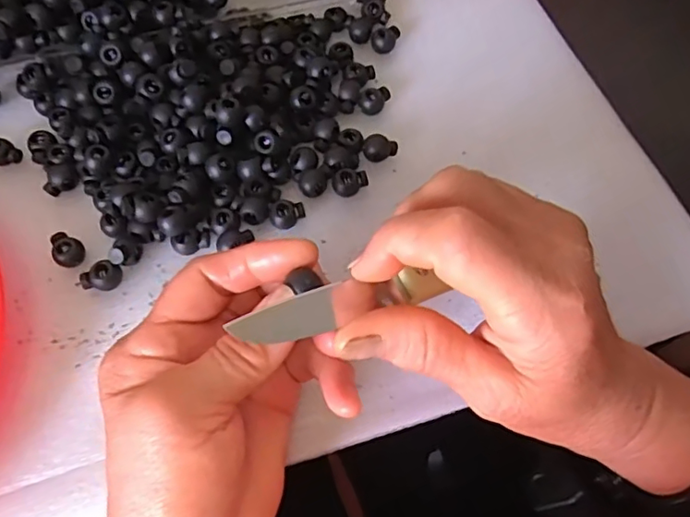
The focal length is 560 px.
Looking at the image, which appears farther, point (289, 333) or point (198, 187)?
point (198, 187)

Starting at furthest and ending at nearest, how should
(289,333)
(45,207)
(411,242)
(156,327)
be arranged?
(45,207)
(289,333)
(156,327)
(411,242)

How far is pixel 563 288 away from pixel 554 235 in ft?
0.083

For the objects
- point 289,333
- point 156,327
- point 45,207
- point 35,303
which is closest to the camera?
point 156,327

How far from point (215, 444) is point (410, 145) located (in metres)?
0.206

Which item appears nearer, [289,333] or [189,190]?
[289,333]

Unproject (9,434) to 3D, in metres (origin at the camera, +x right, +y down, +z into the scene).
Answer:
(-0.154, 0.081, 0.260)

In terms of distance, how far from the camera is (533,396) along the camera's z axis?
19.4cm

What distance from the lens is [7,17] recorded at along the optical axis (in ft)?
1.062

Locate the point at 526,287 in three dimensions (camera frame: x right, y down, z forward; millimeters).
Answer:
(59, 9, 182)

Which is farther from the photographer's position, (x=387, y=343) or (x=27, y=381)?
(x=27, y=381)

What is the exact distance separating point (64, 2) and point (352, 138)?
0.618 ft

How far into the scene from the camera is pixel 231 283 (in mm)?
225

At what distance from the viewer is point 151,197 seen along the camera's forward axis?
292 mm

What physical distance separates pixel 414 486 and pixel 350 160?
27.0cm

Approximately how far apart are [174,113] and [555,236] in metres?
0.217

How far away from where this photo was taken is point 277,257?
219mm

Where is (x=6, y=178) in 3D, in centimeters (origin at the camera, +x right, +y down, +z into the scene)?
(-19.5, -4.6, 32.7)

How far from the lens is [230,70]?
1.053ft

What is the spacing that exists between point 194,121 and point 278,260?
13.2 cm

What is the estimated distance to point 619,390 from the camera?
0.215m

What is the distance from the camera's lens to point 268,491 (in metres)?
0.220

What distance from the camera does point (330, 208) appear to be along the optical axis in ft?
1.025
